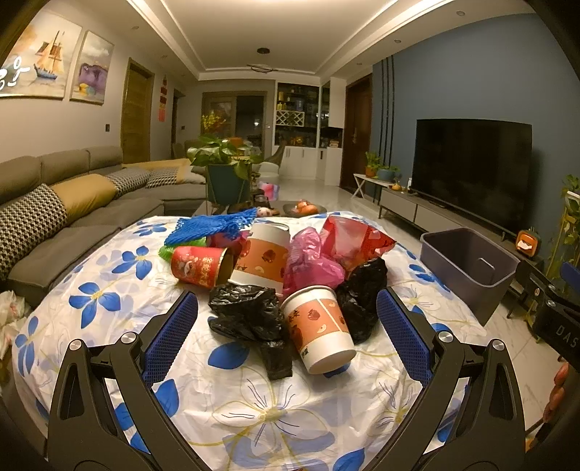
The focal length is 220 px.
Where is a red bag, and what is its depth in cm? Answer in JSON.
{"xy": [352, 236], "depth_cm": 29.4}
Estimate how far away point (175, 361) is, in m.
0.190
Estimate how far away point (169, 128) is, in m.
3.669
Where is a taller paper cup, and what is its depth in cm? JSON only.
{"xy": [263, 257], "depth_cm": 25.7}
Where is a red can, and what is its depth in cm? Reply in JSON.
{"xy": [199, 266], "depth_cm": 29.1}
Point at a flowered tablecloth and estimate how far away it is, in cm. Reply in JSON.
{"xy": [109, 290], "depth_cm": 24.7}
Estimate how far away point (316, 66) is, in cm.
376.6
